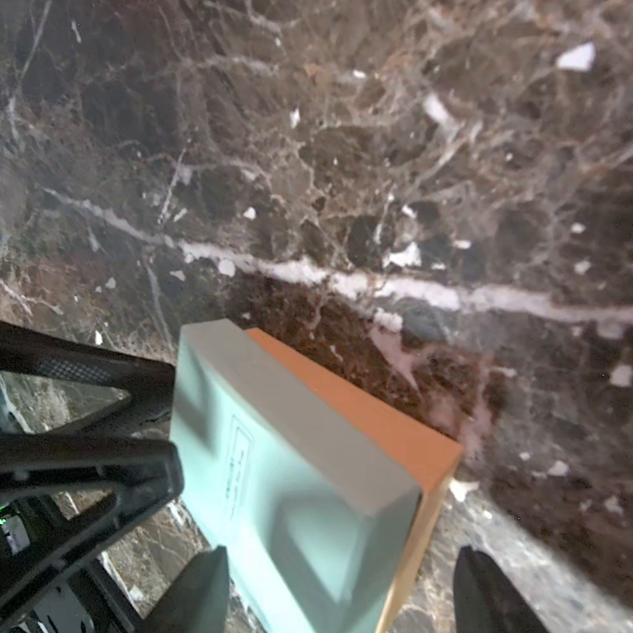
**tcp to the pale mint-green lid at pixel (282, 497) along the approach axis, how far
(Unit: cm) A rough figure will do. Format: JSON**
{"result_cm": 1}

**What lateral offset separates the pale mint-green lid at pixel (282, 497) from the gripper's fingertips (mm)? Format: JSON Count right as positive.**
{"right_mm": -13}

